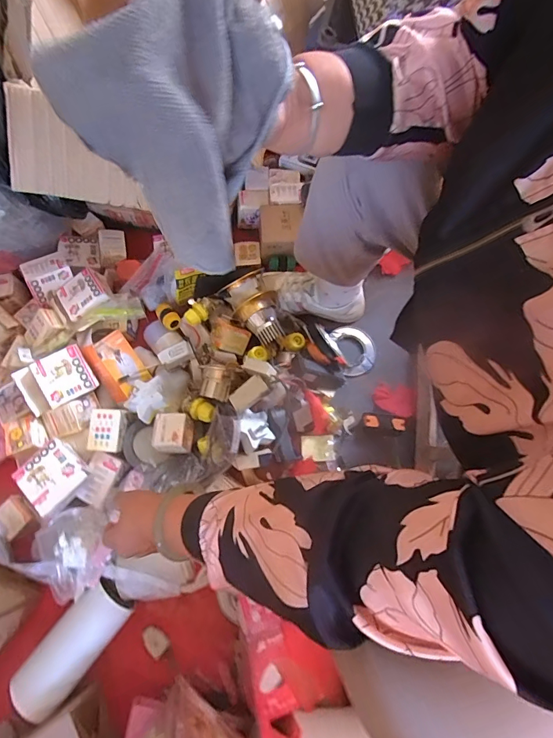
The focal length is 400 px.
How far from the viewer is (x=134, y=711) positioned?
606mm

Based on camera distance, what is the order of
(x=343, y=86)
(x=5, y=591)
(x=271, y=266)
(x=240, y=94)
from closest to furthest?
(x=240, y=94)
(x=343, y=86)
(x=5, y=591)
(x=271, y=266)

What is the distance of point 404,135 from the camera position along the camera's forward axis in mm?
313

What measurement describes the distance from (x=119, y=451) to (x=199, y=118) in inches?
22.17

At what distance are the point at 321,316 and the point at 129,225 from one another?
473mm

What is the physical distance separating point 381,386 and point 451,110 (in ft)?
1.784

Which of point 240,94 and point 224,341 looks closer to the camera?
point 240,94

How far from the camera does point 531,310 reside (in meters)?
0.212

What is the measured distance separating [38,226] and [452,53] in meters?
0.699

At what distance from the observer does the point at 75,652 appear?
59.7 centimetres

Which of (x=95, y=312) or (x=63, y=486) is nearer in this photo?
(x=63, y=486)

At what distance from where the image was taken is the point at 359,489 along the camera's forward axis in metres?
0.297

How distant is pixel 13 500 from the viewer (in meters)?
0.667

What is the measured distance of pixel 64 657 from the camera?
1.948ft

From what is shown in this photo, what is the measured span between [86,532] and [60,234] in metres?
0.566

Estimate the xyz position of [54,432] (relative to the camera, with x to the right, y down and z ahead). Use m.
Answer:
(-0.379, 0.106, 0.662)

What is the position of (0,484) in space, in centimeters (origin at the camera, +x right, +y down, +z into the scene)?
(-51.9, 21.3, 73.0)

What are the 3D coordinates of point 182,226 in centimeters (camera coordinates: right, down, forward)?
(-7.1, -10.8, 28.4)

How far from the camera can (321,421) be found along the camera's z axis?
72.6 centimetres

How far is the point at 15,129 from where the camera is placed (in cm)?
53.0

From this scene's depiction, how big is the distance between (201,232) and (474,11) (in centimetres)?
24.2

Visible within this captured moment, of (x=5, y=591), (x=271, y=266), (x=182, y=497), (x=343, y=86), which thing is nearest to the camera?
(x=343, y=86)
